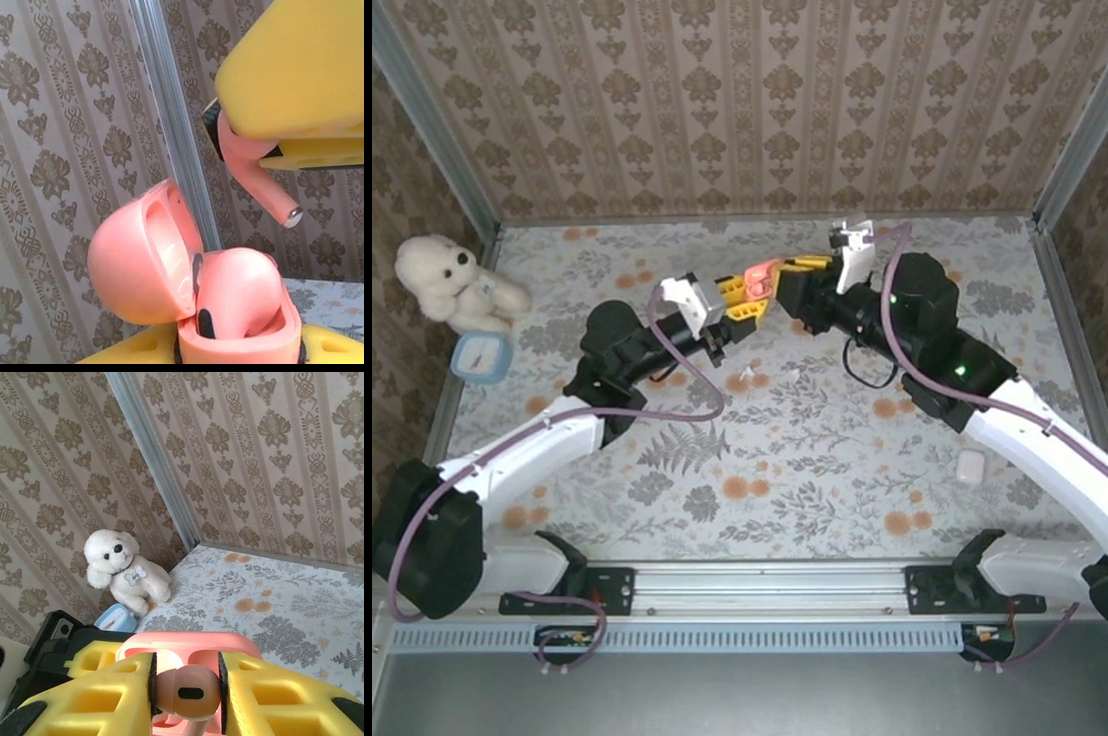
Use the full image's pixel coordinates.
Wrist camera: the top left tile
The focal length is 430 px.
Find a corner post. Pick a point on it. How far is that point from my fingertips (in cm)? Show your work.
Where the fingertips would meet: pixel (239, 349), depth ~ 9.4 cm
Corner post: pixel (156, 92), depth ~ 80.7 cm
Forward = object depth - fingertip depth = 80.7 - 9.4 = 71.3 cm
Right of the fingertips ~ -14.3 cm
Down from the fingertips ~ -22.1 cm
Straight-line distance = sqrt(forward**2 + right**2 + down**2) = sqrt(71.3**2 + (-14.3)**2 + (-22.1)**2) = 76.0 cm
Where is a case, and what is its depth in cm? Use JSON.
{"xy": [239, 351], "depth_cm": 6.3}
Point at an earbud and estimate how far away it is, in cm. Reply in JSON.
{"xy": [255, 178], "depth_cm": 10.0}
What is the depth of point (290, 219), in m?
0.096
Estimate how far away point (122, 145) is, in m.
0.737
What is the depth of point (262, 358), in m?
0.064
